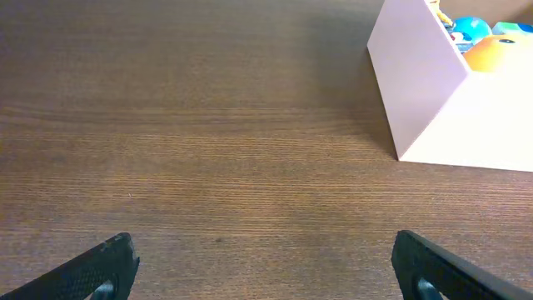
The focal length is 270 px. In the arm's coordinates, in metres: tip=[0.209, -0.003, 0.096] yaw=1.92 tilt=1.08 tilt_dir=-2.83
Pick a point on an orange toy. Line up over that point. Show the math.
Orange toy: at (502, 53)
Spot straight below the gripper: (255, 294)
Gap right in the image: about 0.173 m
Gap up in the image: about 0.144 m
Image right, in the arm's axes = (cos(yaw), sin(yaw)) = (cos(1.92), sin(1.92)) = (-0.342, 0.940)
Image up, in the arm's axes = (-sin(yaw), cos(yaw)) = (-0.940, -0.342)
Move = gap right * image right + gap up * image up = 0.173 * (-0.342, 0.940) + 0.144 * (-0.940, -0.342) = (-0.195, 0.113) m
Goal = tip + move = (0.209, -0.003) + (-0.195, 0.113) = (0.014, 0.110) m
Length of the move = sqrt((-0.195)^2 + 0.113^2) = 0.225 m
Lined up before moving (within 0.02 m)? 0.225 >= 0.02, so no
